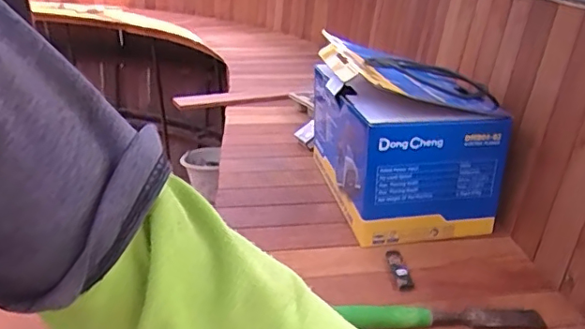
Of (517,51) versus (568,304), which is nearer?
(568,304)

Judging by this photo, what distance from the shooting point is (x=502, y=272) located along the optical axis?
2.120 ft

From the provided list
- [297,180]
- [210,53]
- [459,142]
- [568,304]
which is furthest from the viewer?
[210,53]

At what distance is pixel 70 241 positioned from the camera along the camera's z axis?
8.23 inches

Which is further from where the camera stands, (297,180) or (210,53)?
(210,53)

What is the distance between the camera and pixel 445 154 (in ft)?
2.19

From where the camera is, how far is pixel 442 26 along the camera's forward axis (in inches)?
44.93

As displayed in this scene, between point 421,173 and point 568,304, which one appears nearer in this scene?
point 568,304

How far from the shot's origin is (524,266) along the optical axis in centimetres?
65.6

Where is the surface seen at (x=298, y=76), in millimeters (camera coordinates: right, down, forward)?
(27, -254, 1572)

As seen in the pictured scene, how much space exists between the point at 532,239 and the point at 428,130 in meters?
0.21

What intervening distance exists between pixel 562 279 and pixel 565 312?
0.187 ft

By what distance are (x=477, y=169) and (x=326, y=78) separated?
0.962 ft

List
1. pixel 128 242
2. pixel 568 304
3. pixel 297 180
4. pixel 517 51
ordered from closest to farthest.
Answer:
1. pixel 128 242
2. pixel 568 304
3. pixel 517 51
4. pixel 297 180

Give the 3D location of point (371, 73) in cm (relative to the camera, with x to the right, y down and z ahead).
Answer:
(11.2, -12.5, 72.7)

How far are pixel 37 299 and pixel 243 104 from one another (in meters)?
1.11

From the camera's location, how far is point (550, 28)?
2.228 ft

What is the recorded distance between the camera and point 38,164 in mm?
204

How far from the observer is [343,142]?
75.9 centimetres

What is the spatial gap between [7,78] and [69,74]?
26 mm

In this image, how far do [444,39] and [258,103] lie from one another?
465mm

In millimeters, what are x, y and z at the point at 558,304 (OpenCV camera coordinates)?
(310, 163, 569)

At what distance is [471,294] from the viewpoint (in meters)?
0.60
